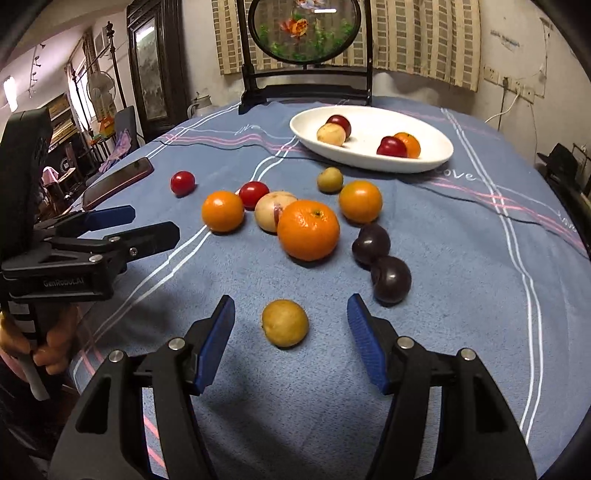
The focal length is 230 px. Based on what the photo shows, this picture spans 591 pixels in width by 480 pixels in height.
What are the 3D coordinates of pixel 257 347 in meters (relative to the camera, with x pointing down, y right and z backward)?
(0.065, -0.021, -0.126)

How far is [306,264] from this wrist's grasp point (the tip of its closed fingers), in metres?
0.045

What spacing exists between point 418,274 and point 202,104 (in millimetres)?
1180

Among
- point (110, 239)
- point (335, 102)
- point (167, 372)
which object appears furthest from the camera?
point (335, 102)

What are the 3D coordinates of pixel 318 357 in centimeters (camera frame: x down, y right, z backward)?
(6.8, 1.5, -11.8)

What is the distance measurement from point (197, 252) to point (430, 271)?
192 mm

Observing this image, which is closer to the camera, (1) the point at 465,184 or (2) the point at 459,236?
(2) the point at 459,236

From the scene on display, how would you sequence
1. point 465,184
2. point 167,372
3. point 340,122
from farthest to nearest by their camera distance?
point 340,122 > point 465,184 > point 167,372

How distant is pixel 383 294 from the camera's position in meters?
0.131

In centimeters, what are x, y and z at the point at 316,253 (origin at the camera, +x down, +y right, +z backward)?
(0.9, 1.6, -15.6)

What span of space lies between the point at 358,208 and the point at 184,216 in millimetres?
178

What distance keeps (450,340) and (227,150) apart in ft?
1.233

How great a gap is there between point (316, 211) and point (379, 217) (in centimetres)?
7.5

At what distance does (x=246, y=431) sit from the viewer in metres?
0.085

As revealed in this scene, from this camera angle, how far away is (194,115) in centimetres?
95.1

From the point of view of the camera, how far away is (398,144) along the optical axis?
22.9 centimetres

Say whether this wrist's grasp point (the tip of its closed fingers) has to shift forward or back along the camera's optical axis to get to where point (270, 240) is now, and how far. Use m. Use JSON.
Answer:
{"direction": "forward", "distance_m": 0.059}

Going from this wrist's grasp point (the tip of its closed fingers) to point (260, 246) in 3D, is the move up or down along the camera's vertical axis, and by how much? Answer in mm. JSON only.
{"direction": "up", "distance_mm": 32}

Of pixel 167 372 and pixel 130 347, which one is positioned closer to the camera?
pixel 167 372

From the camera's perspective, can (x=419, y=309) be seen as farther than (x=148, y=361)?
Yes

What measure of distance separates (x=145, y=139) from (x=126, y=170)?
173.4 centimetres

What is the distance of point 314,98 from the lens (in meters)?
0.559

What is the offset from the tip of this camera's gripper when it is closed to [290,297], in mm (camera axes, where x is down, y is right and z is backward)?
(2, -3, -21)

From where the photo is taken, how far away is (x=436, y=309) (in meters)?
0.128

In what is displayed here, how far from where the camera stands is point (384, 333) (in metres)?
0.080

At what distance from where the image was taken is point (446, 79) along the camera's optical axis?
62.1 centimetres

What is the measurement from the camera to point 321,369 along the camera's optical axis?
11.3cm
